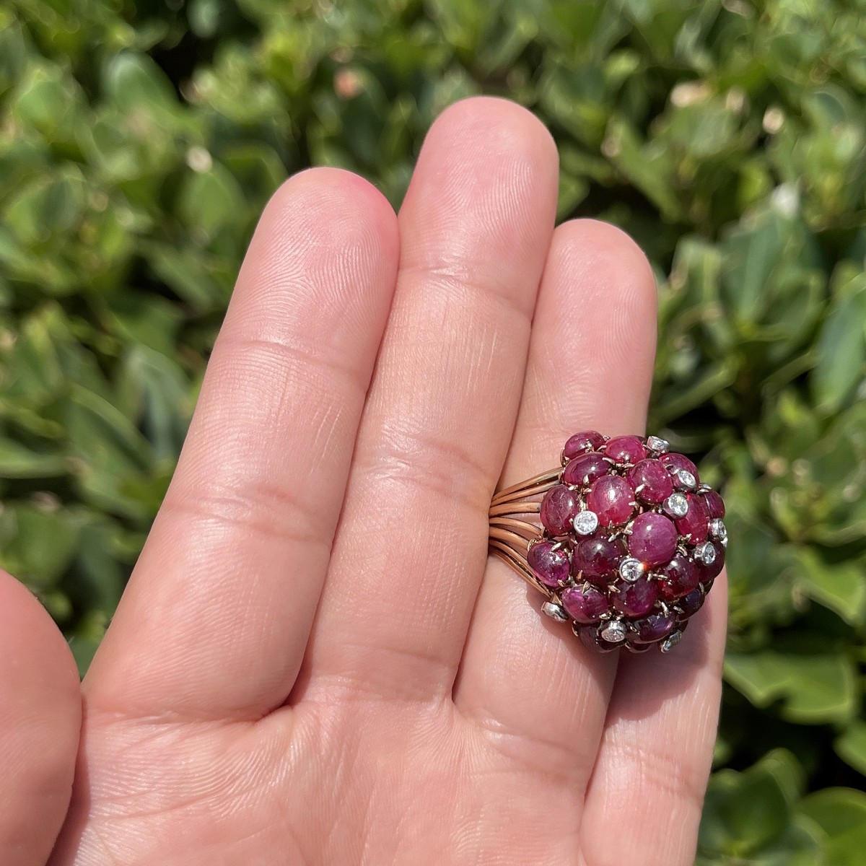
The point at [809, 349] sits 0.198 meters from the camera.
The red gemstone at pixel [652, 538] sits 0.166 meters from the camera.
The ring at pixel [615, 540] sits 0.168 meters from the camera.
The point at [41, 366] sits 0.186 meters from the camera.
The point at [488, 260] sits 0.180 meters from the camera.
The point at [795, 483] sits 0.183 meters from the camera.
